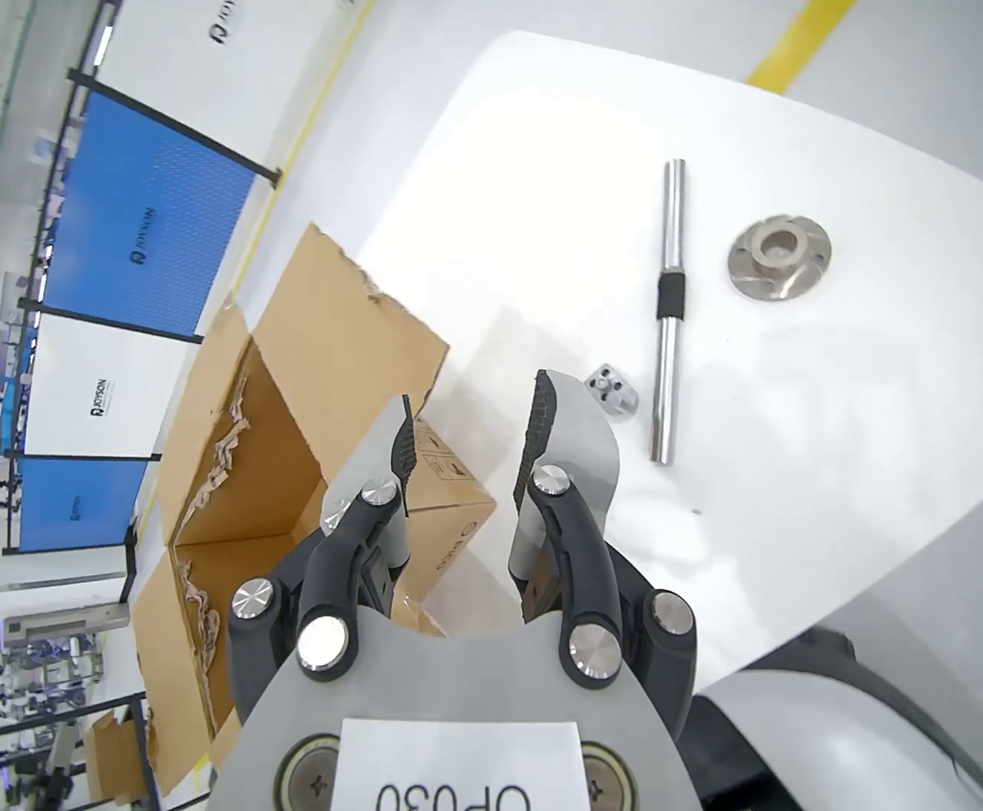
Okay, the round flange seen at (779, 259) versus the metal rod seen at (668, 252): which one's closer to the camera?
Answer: the round flange
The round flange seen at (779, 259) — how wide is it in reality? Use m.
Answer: 0.06 meters
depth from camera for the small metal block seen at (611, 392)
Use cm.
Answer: 29 centimeters
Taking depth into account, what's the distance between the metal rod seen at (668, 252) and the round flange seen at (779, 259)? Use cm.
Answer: 7 centimeters
